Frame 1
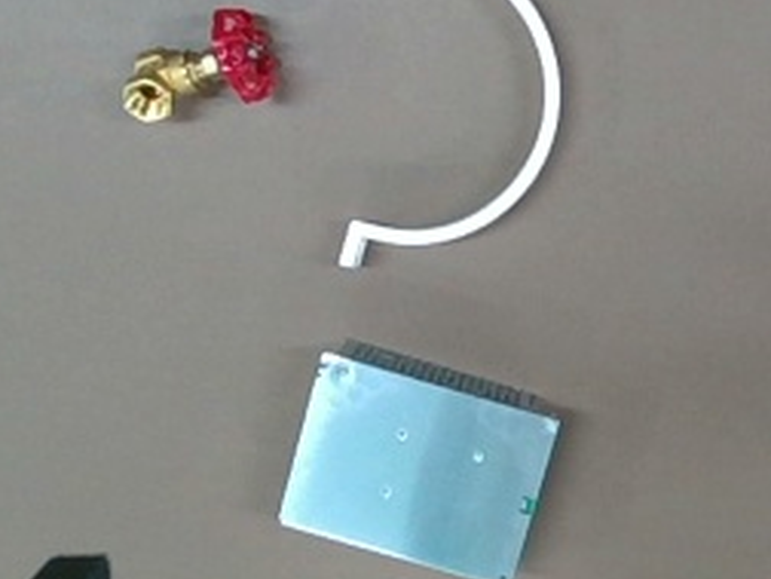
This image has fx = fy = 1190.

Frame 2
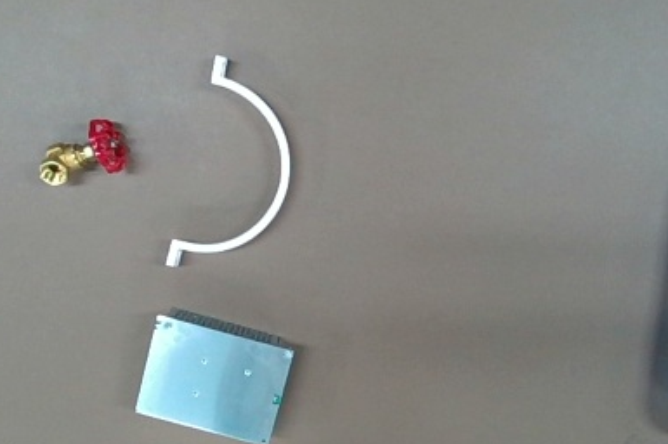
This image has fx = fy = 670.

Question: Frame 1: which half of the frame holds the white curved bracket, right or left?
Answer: right

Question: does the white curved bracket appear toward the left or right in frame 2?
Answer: left

